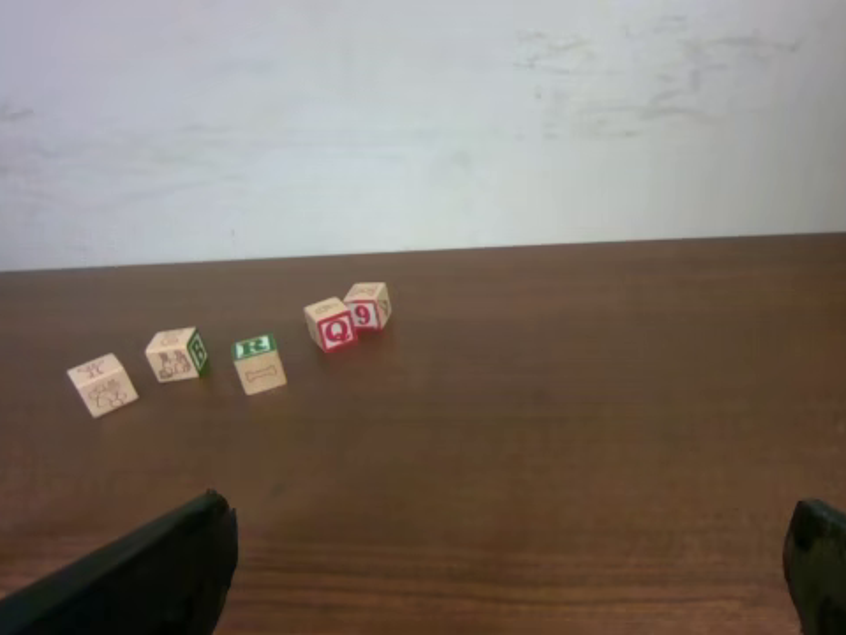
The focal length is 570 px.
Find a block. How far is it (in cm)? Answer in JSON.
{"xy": [99, 378], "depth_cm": 40.3}
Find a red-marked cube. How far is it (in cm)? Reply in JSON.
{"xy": [326, 314], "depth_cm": 45.8}
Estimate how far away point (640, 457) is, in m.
0.340
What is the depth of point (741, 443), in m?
0.344
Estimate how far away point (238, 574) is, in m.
0.288
